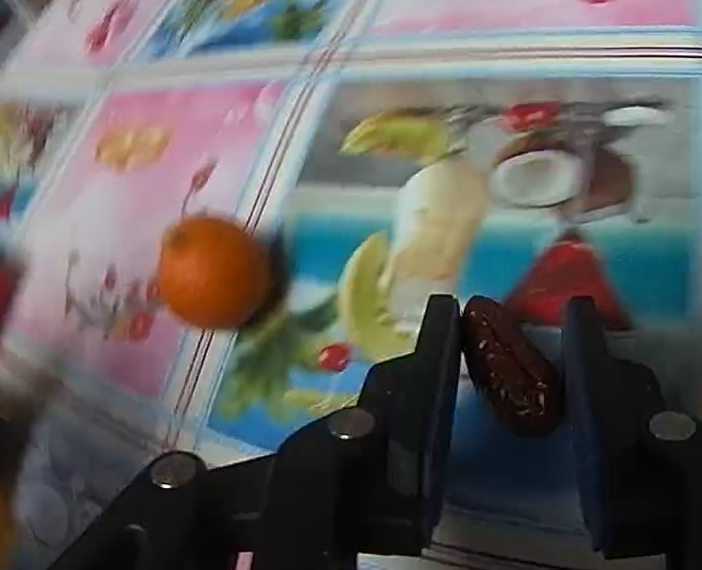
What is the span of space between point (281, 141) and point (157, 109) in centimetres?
8.6

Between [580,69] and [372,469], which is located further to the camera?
[580,69]

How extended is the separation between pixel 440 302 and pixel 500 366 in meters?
0.018

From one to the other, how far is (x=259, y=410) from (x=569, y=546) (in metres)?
0.088

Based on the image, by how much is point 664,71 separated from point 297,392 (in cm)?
14.2

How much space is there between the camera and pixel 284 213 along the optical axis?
7.40 inches

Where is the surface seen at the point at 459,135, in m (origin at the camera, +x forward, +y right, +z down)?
(0.171, 0.032, -0.045)

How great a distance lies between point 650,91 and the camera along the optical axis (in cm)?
14.8

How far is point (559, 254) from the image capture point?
0.463 ft

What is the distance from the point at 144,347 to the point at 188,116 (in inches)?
4.00

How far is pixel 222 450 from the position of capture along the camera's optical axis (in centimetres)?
16.1

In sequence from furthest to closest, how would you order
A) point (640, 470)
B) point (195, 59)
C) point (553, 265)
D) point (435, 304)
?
point (195, 59) > point (553, 265) > point (435, 304) > point (640, 470)

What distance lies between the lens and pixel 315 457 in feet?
0.264

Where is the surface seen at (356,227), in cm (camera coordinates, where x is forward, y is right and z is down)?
(17.3, 0.2, -1.7)

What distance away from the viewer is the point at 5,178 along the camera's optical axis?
297mm

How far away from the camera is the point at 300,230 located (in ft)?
0.597

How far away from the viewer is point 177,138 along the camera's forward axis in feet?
0.766

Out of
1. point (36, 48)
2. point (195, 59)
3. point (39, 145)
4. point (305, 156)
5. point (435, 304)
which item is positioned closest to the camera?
point (435, 304)

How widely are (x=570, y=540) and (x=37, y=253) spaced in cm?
24.2

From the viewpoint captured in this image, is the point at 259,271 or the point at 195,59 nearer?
the point at 259,271

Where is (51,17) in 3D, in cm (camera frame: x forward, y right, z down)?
(36.7, -23.8, -17.8)

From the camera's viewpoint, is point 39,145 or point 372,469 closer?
point 372,469

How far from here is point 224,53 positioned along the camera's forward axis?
0.249 meters
